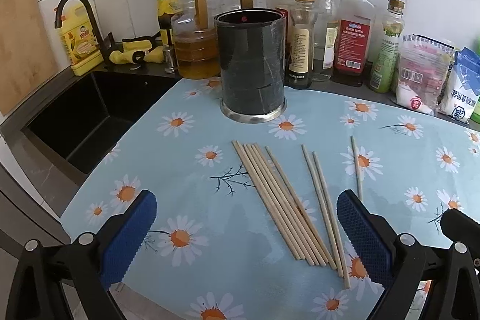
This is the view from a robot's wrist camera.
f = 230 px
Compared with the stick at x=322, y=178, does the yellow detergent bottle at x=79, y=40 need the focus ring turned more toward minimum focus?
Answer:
no
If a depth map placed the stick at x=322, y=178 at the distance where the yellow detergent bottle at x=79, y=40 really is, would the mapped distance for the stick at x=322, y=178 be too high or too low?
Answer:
too high
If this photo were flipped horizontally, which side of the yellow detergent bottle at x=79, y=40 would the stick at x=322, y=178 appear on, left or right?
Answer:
left
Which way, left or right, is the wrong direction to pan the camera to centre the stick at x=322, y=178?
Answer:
left
